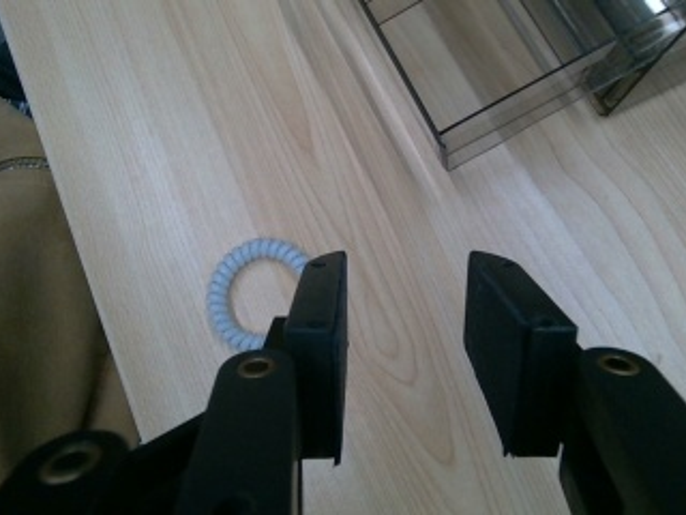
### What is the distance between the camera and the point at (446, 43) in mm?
235 millimeters

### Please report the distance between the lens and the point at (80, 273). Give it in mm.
237 millimeters

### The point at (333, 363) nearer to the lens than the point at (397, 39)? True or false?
True

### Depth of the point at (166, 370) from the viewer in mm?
212 millimeters

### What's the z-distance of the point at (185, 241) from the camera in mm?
223 millimeters

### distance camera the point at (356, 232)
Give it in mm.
218 millimeters

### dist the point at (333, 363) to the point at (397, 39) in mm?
209 millimeters

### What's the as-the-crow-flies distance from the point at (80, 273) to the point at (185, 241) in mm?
60 millimeters

